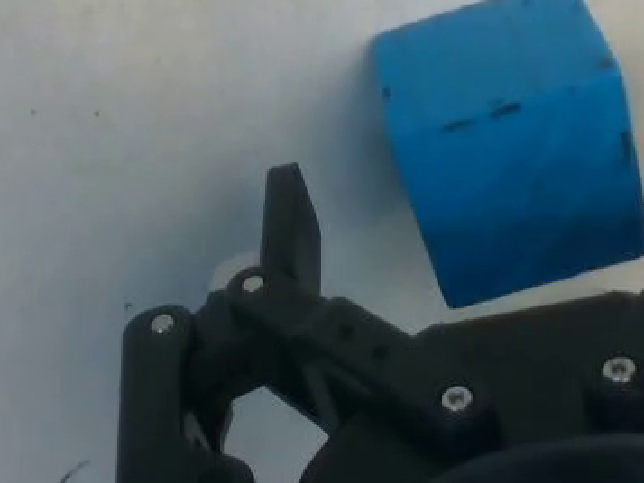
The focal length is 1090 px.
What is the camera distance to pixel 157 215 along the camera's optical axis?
294 millimetres

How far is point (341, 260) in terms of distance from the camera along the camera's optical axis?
0.998 ft

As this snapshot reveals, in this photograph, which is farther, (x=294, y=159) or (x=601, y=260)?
(x=294, y=159)

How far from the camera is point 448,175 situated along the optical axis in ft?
0.763

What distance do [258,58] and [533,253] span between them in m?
0.082

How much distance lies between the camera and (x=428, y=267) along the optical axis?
0.307 meters

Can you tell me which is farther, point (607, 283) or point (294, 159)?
point (607, 283)

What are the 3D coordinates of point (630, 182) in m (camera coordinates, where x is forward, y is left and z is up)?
(0.233, -0.066, 0.012)

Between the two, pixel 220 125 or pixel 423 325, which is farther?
pixel 423 325

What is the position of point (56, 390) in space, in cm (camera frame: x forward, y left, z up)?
(32.9, 7.9, -4.4)

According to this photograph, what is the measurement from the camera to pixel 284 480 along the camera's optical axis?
35.2cm

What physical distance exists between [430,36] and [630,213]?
2.43 inches

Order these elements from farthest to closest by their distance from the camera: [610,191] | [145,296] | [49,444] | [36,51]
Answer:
[49,444]
[145,296]
[36,51]
[610,191]

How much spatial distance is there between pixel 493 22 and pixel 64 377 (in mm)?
164

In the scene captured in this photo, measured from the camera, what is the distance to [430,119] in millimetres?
230

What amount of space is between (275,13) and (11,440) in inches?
6.42

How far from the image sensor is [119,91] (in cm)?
27.2

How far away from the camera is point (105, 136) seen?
0.280 meters

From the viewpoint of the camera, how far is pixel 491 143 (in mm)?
228

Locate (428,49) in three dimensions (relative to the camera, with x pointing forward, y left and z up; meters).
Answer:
(0.252, -0.024, 0.044)

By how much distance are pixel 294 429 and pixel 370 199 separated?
8.7 centimetres

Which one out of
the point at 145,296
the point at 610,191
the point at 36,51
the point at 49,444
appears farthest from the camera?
the point at 49,444

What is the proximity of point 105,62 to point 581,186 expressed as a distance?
0.117m
